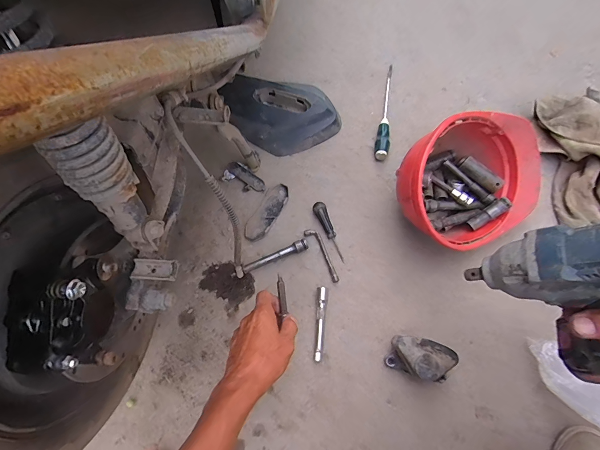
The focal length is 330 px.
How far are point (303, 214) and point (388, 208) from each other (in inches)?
6.92

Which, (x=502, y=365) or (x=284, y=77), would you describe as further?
(x=284, y=77)

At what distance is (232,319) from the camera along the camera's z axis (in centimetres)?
59.0

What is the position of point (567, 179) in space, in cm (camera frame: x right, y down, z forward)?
(54.7, -9.2, 66.5)

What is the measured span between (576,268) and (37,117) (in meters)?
0.335

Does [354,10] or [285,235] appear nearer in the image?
[285,235]

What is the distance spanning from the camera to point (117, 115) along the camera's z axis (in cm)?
33.7

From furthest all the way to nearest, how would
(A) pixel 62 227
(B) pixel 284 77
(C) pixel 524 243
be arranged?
(B) pixel 284 77, (A) pixel 62 227, (C) pixel 524 243

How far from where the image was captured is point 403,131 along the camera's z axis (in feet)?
2.438

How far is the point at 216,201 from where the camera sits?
680 millimetres

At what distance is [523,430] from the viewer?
1.668 ft

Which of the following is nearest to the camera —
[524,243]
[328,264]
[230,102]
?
[524,243]

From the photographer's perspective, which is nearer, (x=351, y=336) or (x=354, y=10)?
(x=351, y=336)

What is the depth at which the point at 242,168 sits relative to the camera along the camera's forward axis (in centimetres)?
69.7

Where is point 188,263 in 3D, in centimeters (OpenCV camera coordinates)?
(-21.6, 7.5, 63.4)

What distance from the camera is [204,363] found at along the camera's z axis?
1.849ft

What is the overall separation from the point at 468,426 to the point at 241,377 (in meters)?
0.398

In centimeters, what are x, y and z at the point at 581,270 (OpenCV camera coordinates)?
(21.7, 3.5, 25.1)

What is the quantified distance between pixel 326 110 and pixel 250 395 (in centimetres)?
57.9

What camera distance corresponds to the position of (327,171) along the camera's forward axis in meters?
0.700

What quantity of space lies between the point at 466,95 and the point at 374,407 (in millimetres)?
713

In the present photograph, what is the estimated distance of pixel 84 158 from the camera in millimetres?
239

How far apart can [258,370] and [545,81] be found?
3.130 feet
